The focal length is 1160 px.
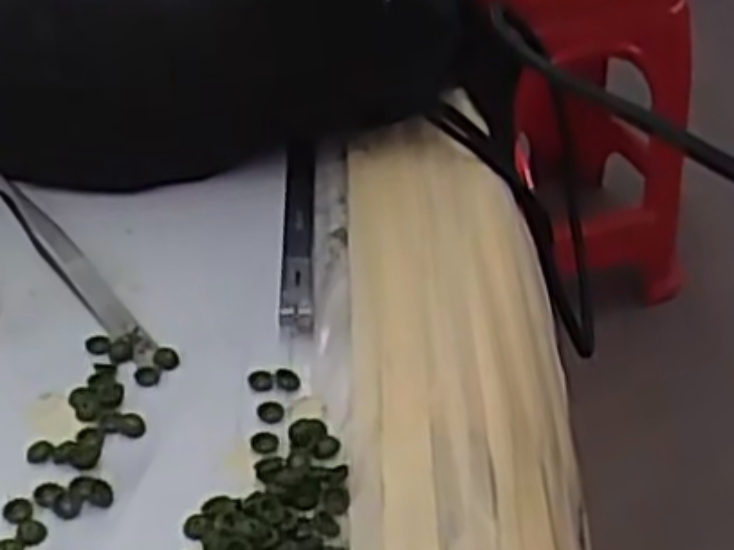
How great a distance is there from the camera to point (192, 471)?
328 mm

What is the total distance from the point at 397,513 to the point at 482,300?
0.330 ft

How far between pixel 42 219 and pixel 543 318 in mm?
182

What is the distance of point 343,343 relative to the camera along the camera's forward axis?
0.371m

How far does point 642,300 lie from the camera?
1769 mm

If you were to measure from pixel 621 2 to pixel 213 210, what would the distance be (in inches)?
43.75

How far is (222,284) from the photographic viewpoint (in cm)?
40.1

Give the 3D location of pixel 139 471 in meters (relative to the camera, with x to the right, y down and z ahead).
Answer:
(-0.066, 0.057, 0.327)

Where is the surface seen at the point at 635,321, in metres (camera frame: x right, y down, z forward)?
(0.378, 0.069, 1.676)

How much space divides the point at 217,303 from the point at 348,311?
0.046 meters

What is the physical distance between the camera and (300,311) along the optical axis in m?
0.377

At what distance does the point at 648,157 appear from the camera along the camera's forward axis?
63.65 inches

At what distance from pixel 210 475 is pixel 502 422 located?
0.285ft

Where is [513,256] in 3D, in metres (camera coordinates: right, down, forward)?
(0.051, -0.006, 0.418)

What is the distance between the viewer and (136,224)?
0.431 meters

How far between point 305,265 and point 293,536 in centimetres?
11.5

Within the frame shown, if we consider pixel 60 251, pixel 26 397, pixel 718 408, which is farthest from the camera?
pixel 718 408

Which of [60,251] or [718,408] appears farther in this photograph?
[718,408]

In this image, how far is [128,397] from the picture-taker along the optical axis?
350 millimetres

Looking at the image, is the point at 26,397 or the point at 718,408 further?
the point at 718,408

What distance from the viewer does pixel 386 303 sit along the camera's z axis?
379mm

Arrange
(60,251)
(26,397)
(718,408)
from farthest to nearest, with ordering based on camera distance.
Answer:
(718,408), (60,251), (26,397)
